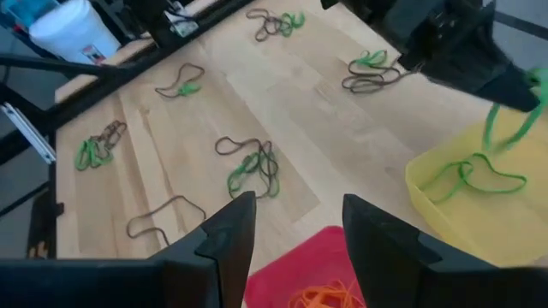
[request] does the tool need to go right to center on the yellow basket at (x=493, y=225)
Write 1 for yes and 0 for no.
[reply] 1
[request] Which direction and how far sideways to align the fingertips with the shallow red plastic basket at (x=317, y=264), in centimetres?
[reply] right 3.9
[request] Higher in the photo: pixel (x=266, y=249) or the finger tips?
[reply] the finger tips
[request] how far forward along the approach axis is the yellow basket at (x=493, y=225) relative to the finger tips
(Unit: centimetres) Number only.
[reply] 15.8
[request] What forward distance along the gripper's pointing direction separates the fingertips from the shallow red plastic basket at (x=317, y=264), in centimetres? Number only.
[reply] 16.2
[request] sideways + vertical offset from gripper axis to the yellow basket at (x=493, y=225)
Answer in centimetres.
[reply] right 22.7 / down 12.1
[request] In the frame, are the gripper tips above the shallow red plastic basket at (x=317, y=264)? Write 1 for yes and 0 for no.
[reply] 1
